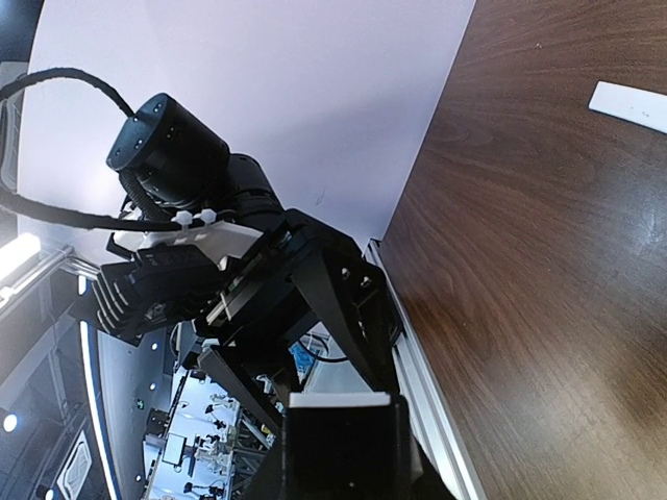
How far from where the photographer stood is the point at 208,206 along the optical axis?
8.41 inches

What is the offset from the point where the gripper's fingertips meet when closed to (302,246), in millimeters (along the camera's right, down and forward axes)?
(-18, -55, 71)

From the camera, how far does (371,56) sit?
2.009 ft

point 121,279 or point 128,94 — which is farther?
point 128,94

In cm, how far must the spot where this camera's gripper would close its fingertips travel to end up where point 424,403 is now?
33.5

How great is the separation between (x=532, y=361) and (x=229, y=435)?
4.00 m

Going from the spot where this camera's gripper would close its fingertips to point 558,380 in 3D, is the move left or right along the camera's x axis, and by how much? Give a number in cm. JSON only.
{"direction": "right", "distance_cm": 16.3}

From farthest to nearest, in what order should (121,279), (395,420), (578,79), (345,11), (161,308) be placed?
(345,11), (578,79), (161,308), (121,279), (395,420)

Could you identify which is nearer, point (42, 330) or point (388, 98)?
point (388, 98)

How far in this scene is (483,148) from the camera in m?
0.42

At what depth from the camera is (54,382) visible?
10.346ft

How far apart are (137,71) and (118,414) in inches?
198.96

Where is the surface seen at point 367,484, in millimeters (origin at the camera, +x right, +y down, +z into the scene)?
(6, 48, 60)

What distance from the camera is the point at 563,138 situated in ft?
0.91

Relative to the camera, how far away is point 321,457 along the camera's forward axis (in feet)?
0.20

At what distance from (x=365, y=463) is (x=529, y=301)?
269mm

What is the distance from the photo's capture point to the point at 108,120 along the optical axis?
62.1cm

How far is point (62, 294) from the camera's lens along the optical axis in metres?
3.48

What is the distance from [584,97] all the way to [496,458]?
33.4 centimetres

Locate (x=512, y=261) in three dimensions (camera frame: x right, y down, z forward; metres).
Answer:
(0.169, 0.014, 0.317)

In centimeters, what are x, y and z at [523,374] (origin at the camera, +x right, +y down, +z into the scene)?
(15.5, 10.6, 25.5)

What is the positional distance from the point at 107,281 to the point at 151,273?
0.02 metres

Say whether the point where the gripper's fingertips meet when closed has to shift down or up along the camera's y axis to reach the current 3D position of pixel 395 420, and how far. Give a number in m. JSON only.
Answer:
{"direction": "up", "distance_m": 0.018}

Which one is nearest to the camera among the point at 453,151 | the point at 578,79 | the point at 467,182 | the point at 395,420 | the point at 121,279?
the point at 395,420

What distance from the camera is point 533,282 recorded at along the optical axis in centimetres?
28.0

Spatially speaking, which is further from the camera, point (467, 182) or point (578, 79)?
point (467, 182)

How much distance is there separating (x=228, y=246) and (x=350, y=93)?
553 mm
